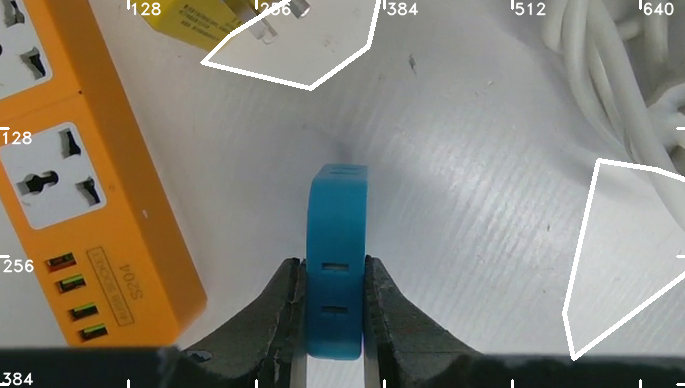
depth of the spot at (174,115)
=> approximately 7.9 in
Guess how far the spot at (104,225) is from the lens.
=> approximately 7.0 in
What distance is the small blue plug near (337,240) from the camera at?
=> approximately 5.1 in
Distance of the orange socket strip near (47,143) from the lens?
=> approximately 6.8 in
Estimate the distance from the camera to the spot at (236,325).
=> approximately 3.5 in
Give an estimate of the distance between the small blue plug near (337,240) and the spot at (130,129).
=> approximately 4.5 in
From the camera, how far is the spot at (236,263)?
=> approximately 8.2 in
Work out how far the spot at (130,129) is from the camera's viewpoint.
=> approximately 7.6 in
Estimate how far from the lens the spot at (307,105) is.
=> approximately 7.6 in
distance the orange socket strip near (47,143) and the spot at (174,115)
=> approximately 1.9 in
